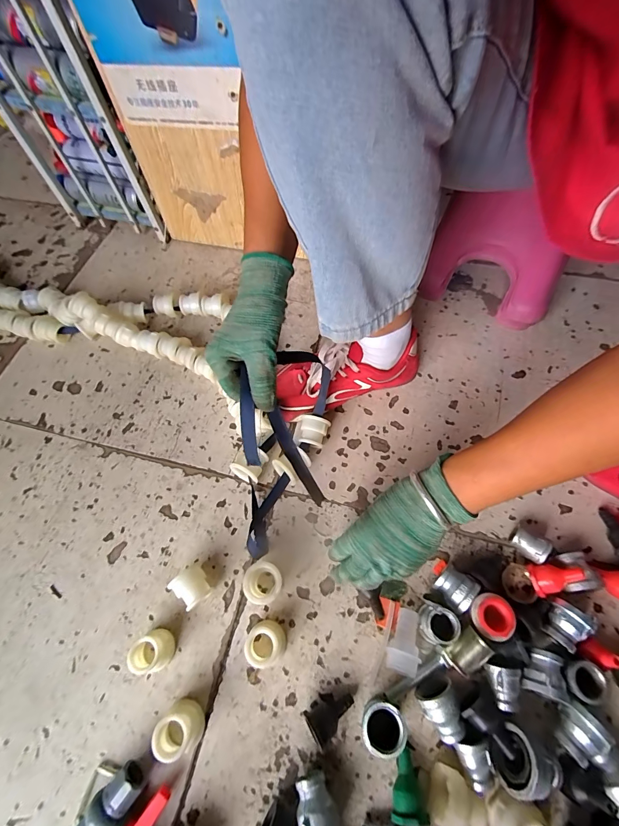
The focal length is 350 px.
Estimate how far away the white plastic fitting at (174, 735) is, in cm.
34.6
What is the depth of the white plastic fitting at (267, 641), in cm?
37.6
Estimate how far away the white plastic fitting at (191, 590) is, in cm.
40.7
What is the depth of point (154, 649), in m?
0.360
